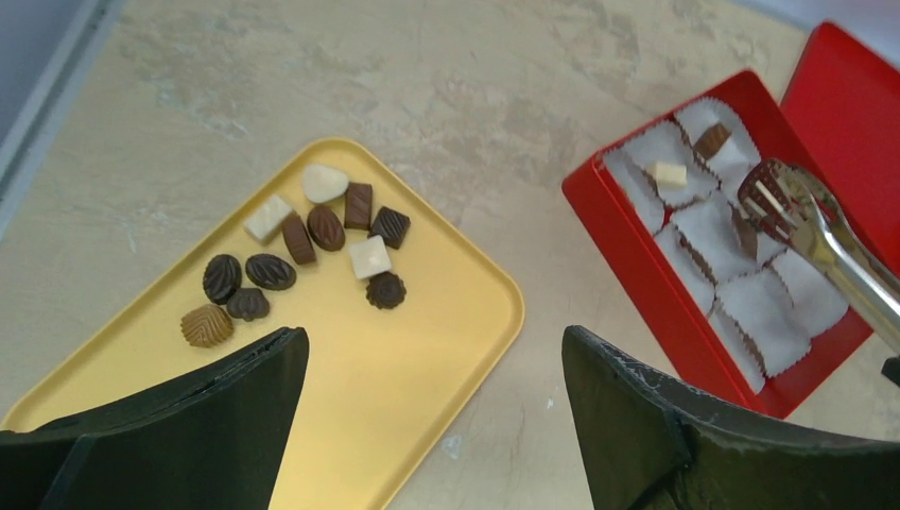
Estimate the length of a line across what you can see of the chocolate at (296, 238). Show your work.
True size ≈ 3.7 cm
Edges: (287, 217), (307, 263)
Size in the image = √((307 − 287)² + (263 − 217)²) = 50 px
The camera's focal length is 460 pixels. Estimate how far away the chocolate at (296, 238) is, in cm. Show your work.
Depth = focal length × true size / size in the image = 460 × 3.7 / 50 = 34.0 cm
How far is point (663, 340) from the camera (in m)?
0.39
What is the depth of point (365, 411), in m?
0.33
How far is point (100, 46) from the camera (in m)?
0.35
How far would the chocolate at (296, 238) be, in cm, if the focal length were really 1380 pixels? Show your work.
Depth = focal length × true size / size in the image = 1380 × 3.7 / 50 = 102.1 cm
